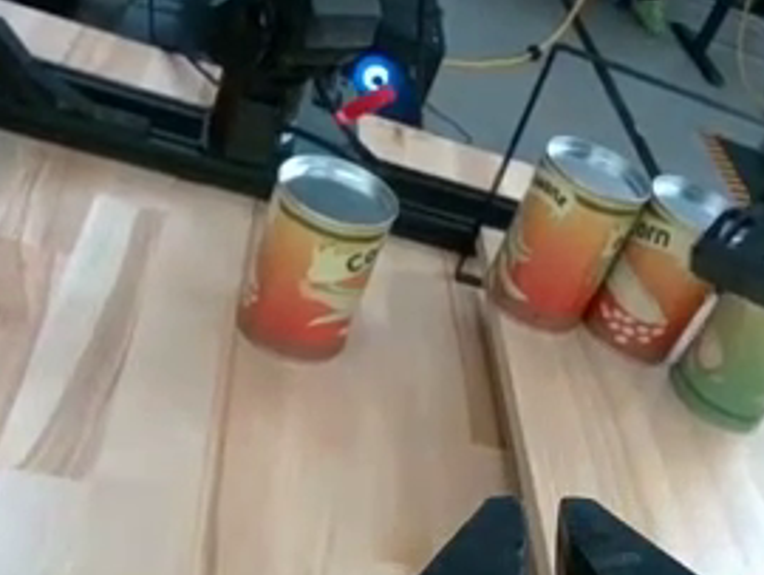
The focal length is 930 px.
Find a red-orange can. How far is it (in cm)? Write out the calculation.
Position in the image: (587, 194)
Endpoints: (519, 318), (608, 151)
Size in pixels = sqrt((608 - 519)**2 + (318 - 151)**2) = 189 px
Physical size ~ 11.2 cm
Depth = focal length * physical size / size in pixels = 930 * 11.2 / 189 = 55.1 cm
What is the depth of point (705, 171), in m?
3.210
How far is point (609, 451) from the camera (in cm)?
51.3
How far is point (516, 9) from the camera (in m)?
3.867
